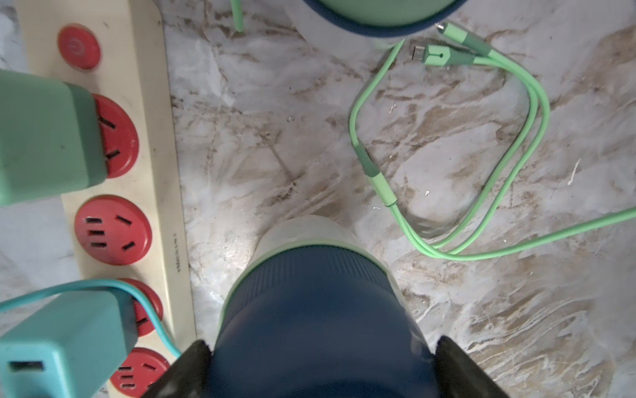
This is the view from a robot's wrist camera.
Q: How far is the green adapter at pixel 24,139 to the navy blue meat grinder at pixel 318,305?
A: 4.4 in
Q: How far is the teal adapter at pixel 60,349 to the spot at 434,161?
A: 8.2 in
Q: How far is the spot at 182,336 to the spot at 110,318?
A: 2.1 in
